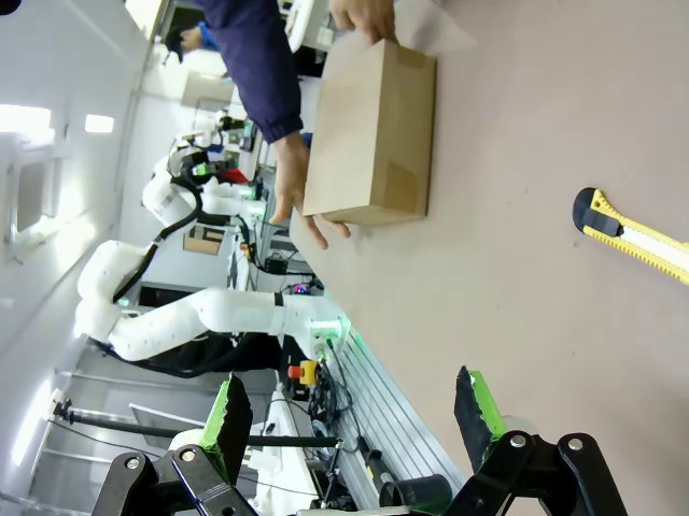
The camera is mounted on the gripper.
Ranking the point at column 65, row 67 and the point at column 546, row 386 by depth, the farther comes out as the point at column 65, row 67.
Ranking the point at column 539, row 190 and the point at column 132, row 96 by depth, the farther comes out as the point at column 132, row 96.
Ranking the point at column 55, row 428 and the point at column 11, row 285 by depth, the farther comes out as the point at column 55, row 428.
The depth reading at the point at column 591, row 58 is twenty-seven centimetres.
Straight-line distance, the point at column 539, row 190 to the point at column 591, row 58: fourteen centimetres.
